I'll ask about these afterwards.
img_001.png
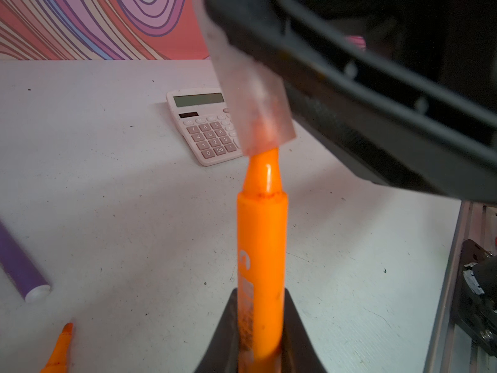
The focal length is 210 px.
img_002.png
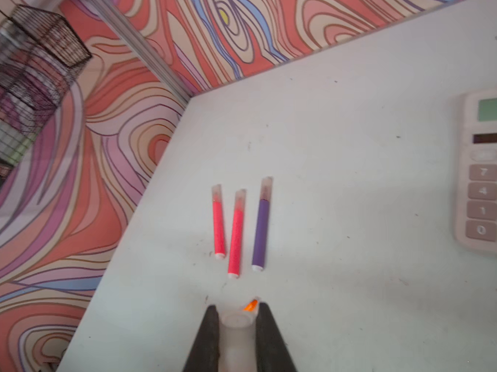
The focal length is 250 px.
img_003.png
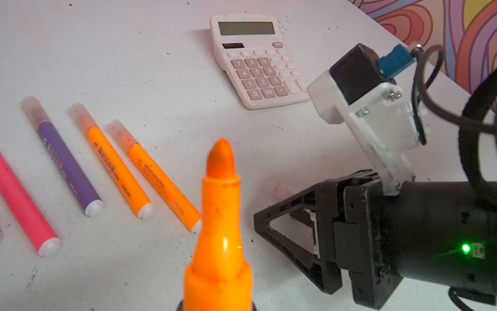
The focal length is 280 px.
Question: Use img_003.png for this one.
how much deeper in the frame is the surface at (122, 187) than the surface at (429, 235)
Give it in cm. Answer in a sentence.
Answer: The range offset of the surface at (122, 187) beyond the surface at (429, 235) is 6.1 centimeters.

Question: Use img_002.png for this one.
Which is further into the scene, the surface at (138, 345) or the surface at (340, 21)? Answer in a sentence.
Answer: Between the surface at (138, 345) and the surface at (340, 21), the object deeper in the scene is the surface at (340, 21).

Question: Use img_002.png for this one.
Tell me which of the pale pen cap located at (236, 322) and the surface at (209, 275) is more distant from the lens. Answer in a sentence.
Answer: Comparing how far the pale pen cap located at (236, 322) and the surface at (209, 275) are from the camera, the farther is the surface at (209, 275).

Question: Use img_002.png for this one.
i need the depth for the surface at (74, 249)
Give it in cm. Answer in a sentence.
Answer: The distance between the camera and the surface at (74, 249) comes out to 55.8 centimeters.

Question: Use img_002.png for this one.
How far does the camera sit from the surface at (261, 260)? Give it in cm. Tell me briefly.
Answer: The surface at (261, 260) sits 33.3 centimeters from the camera.

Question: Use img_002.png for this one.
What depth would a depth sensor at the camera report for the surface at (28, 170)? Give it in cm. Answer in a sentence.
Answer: The surface at (28, 170) appears at a camera distance of 49.1 centimeters.

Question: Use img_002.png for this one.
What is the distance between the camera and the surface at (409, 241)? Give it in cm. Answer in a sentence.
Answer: Relative to the camera, the surface at (409, 241) sits at a depth of 26.2 centimeters.

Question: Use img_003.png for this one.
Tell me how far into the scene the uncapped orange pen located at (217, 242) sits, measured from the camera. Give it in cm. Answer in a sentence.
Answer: The picture puts the uncapped orange pen located at (217, 242) at a depth of 6.0 centimeters.

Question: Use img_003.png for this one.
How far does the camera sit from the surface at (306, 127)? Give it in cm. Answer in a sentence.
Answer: The distance from the camera to the surface at (306, 127) is 38.2 centimeters.

